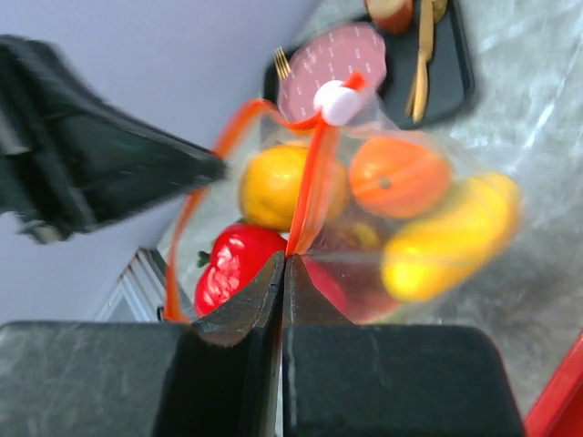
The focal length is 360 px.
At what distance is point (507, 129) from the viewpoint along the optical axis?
0.427 metres

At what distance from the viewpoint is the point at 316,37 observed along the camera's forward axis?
628 millimetres

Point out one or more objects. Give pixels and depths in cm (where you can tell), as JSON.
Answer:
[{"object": "white slider", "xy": [340, 100]}, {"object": "zipper", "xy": [314, 173]}, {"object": "black tray", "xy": [446, 82], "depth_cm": 48.9}, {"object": "pink plate", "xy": [332, 60], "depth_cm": 60.7}]

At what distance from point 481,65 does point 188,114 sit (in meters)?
0.498

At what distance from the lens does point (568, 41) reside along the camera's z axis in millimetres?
419

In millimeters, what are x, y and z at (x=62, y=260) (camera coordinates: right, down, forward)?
(-450, 84, 675)

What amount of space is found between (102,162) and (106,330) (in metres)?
0.191

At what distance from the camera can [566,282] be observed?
35.3 centimetres

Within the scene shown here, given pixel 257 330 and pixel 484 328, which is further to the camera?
pixel 484 328

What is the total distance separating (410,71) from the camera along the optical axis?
1.729ft

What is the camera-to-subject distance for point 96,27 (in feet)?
1.711

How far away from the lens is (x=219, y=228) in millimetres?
655

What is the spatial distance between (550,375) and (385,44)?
19.44 inches

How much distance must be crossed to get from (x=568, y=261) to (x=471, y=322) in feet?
0.374

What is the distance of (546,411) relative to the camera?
27.3 centimetres

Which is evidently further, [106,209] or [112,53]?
[112,53]

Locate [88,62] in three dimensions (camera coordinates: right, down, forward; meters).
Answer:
(-0.318, -0.235, 0.538)

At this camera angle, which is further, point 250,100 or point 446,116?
point 250,100
